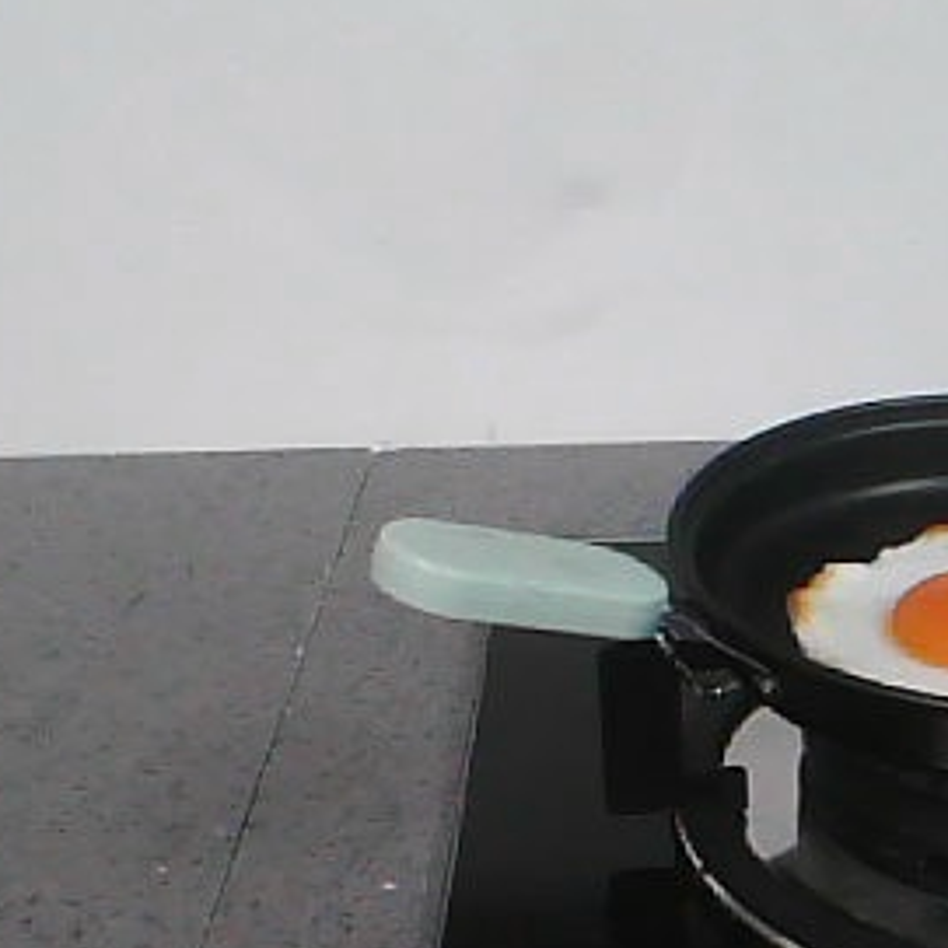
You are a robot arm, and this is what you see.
Report the longest visible dimension of the pale green handle. In mm, please. A rough figure will do. Number only.
63

Please tell me the depth of the pale green handle as seen from the camera. In mm, please. A rough figure will do. Number only.
338

